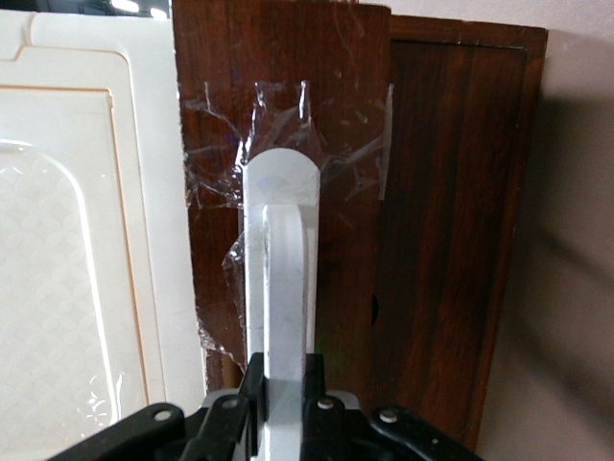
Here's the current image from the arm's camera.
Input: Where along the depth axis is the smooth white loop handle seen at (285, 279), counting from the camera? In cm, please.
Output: 12.9 cm
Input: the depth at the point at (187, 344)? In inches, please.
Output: 10.0 in
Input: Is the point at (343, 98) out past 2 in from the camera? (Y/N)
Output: Y
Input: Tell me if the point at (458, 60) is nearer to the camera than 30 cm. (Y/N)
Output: Y
